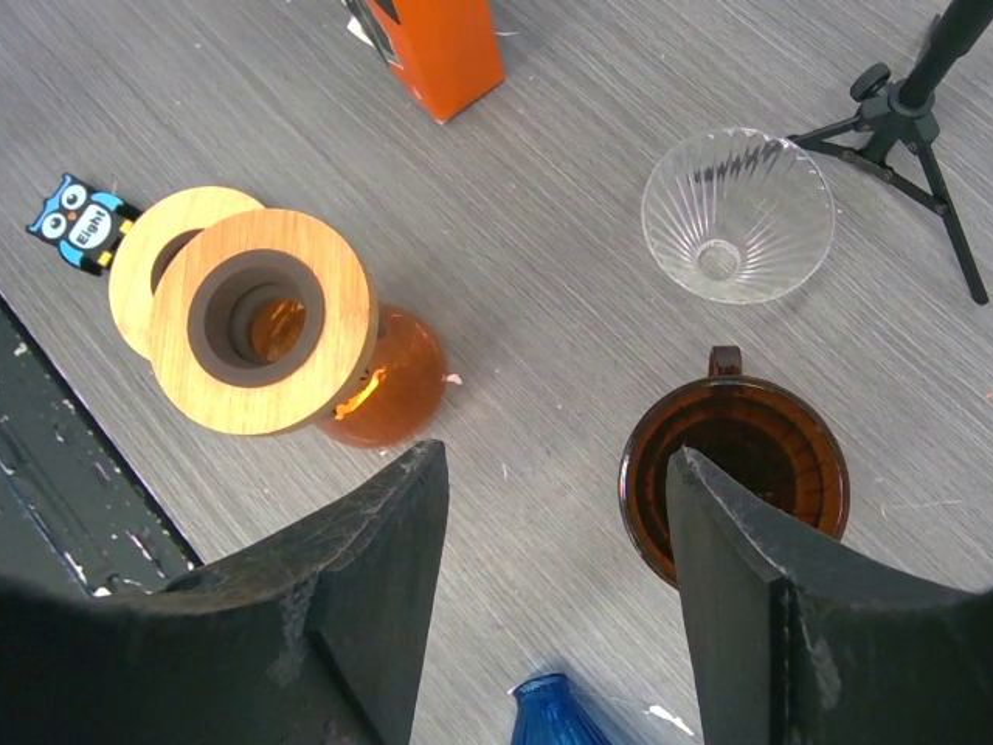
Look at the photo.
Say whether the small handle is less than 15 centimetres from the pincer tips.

No.

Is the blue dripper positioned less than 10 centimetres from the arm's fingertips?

No.

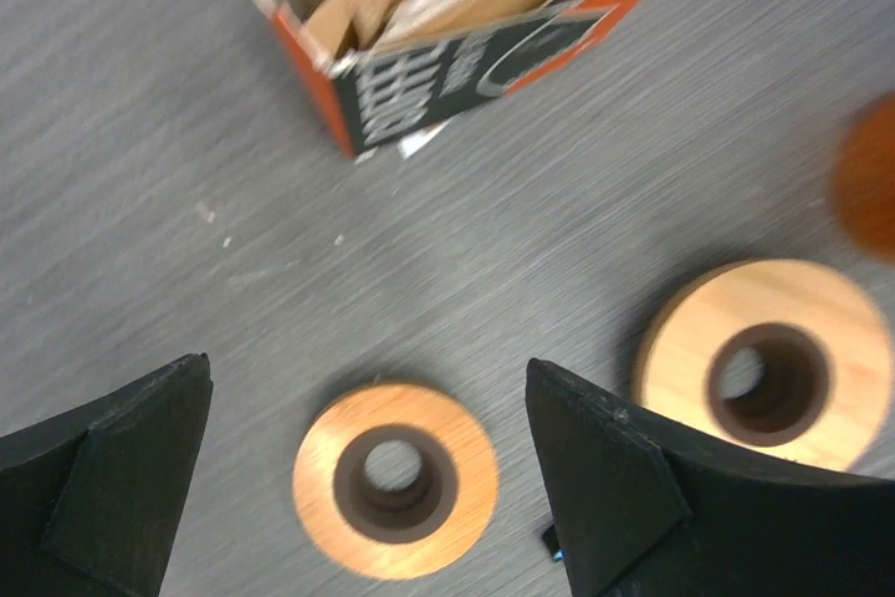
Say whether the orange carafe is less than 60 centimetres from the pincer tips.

Yes.

